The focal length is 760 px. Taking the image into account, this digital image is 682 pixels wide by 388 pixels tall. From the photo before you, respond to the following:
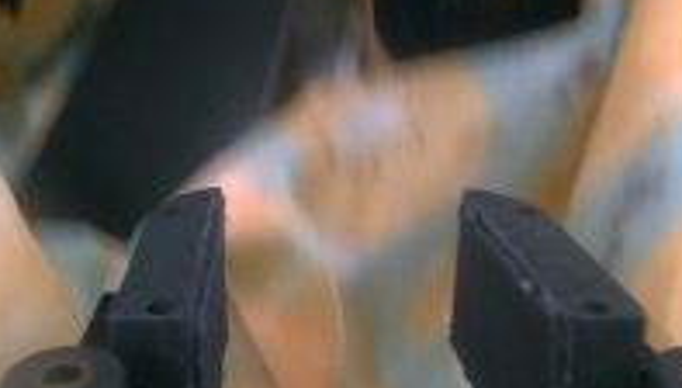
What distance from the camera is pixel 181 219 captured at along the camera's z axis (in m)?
0.09

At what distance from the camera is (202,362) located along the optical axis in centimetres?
7.1

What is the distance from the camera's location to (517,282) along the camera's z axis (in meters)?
0.08

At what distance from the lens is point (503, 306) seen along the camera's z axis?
0.277ft

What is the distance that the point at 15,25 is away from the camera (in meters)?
0.20

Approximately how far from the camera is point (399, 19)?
6.91 inches

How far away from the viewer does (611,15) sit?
0.498 ft

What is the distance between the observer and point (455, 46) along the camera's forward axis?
17.2 cm

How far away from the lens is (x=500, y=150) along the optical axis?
0.471ft
